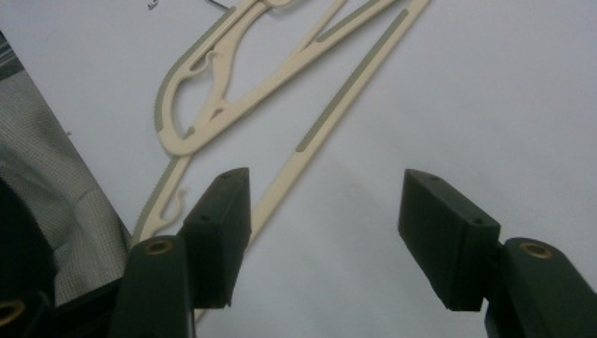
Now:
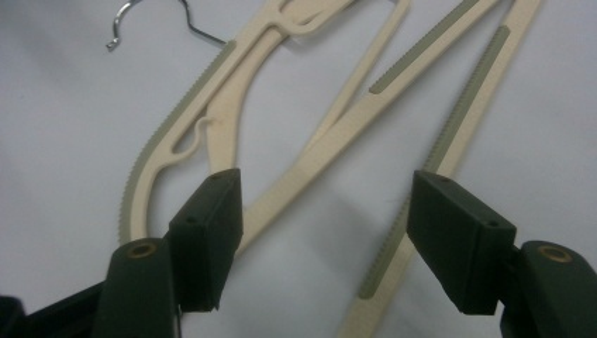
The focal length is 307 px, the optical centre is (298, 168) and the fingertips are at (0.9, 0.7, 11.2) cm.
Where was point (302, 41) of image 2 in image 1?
[279, 11]
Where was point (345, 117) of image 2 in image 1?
[300, 55]
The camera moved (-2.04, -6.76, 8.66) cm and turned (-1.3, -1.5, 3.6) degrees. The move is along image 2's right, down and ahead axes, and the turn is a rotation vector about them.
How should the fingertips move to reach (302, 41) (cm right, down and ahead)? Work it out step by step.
Same point in image 1: (279, 11)
Lens distortion: small
Corrected for the turn = (279, 11) rotated by (1.3, 1.5, -3.6) degrees = (277, 4)
Shift in y = 4 - 41 = -37 px
Pixels from centre = 4 - 168 = -164 px
Depth = (focal length * move down - pixels from centre * move ahead) / shift = (307 * (-6.76) - (-164) * 8.66) / (-37) = (-2075.32 - (-1420.24)) / (-37) = -655.08 / (-37) = 17.7 cm
Right of the camera = (x - centre x) * depth / focal length = (302 - 298) * 17.7 / 307 = 0.2 cm
Down from the camera = (y - centre y) * depth / focal length = (41 - 168) * 17.7 / 307 = -7.3 cm
From the fingertips = (right, down, depth) - fingertips = (0.2, -7.3, 17.7) - (0.9, 0.7, 11.2) = (-0.7, -8.0, 6.5) cm
Is that point where the fingertips would close? no
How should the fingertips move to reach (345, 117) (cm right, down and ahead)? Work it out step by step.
Same point in image 1: (300, 55)
Lens distortion: small
Corrected for the turn = (300, 55) rotated by (1.3, 1.5, -3.6) degrees = (301, 47)
Shift in y = 47 - 117 = -70 px
Pixels from centre = 47 - 168 = -121 px
Depth = (focal length * move down - pixels from centre * move ahead) / shift = (307 * (-6.76) - (-121) * 8.66) / (-70) = (-2075.32 - (-1047.86)) / (-70) = -1027.46 / (-70) = 14.7 cm
Right of the camera = (x - centre x) * depth / focal length = (345 - 298) * 14.7 / 307 = 2.3 cm
Down from the camera = (y - centre y) * depth / focal length = (117 - 168) * 14.7 / 307 = -2.4 cm
From the fingertips = (right, down, depth) - fingertips = (2.3, -2.4, 14.7) - (0.9, 0.7, 11.2) = (1.4, -3.1, 3.5) cm
Is that point where the fingertips would close? no
